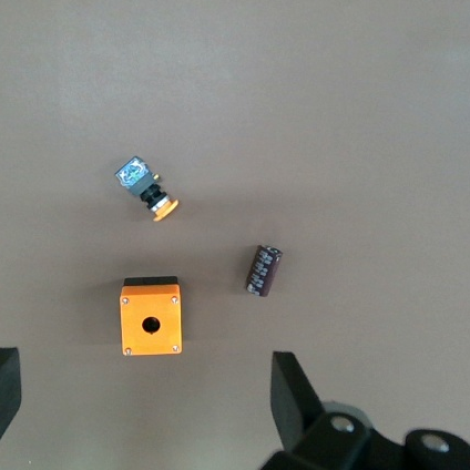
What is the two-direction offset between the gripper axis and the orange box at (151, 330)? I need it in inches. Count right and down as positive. (-0.7, 5.3)
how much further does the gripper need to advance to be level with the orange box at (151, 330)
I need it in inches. 13.7
